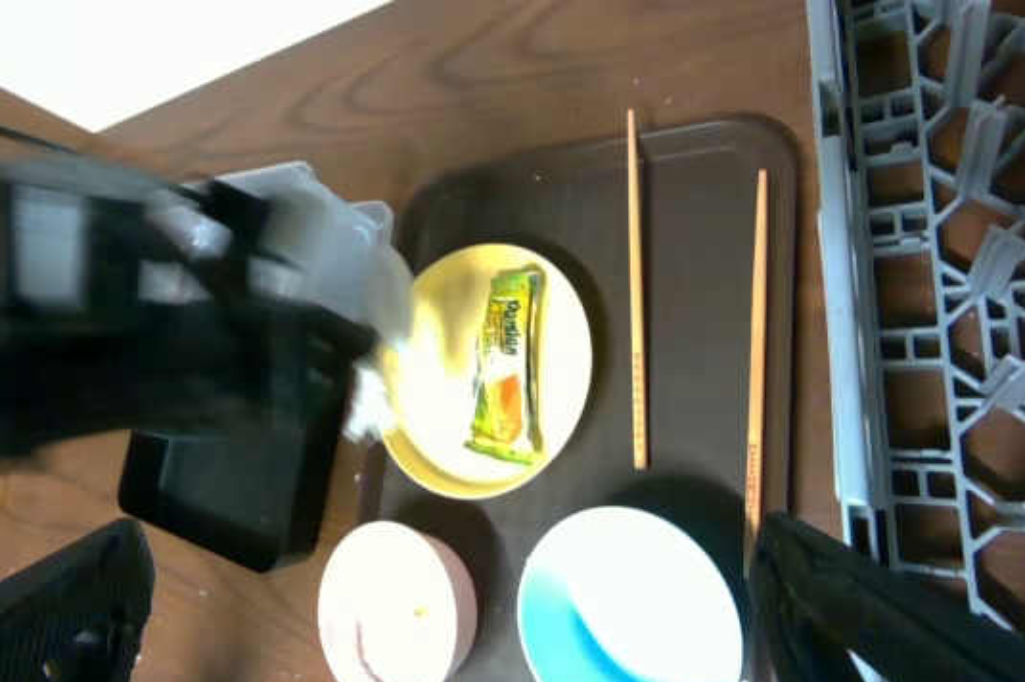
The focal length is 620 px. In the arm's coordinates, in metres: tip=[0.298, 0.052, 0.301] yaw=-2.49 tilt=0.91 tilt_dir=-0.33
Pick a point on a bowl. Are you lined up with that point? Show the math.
Bowl: pixel (629, 623)
Going straight down, the gripper lands at: (771, 541)
Gap right in the picture ≈ -0.081 m
Gap up in the picture ≈ -0.048 m
Picture right, in the arm's axes = (cos(yaw), sin(yaw)) = (cos(-2.49), sin(-2.49)) = (-0.795, -0.606)
Picture up, in the arm's axes = (-sin(yaw), cos(yaw)) = (0.606, -0.795)
Move = gap right × picture right + gap up × picture up = -0.081 × (-0.795, -0.606) + (-0.048) × (0.606, -0.795) = (0.035, 0.087) m
New position = tip + move = (0.298, 0.052) + (0.035, 0.087) = (0.333, 0.139) m
Length of the move = √(0.035² + 0.087²) = 0.094 m
Lined up (within 0.02 m)? 0.094 ≥ 0.02, so no
